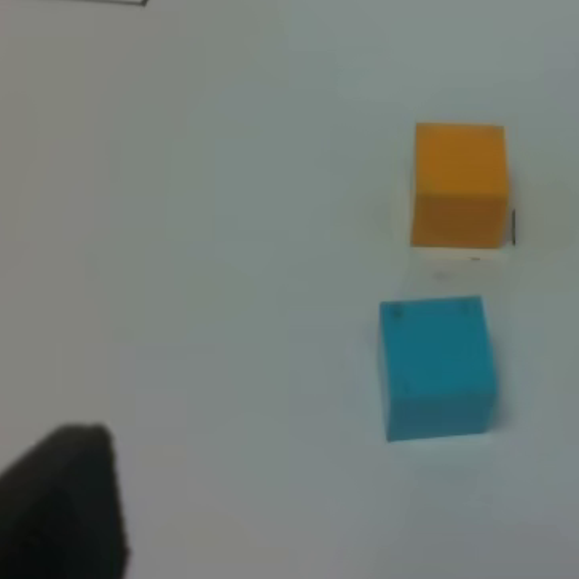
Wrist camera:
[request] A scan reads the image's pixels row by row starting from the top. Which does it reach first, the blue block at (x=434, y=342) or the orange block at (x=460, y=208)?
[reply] The orange block
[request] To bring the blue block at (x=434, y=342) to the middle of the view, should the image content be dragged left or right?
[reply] Left
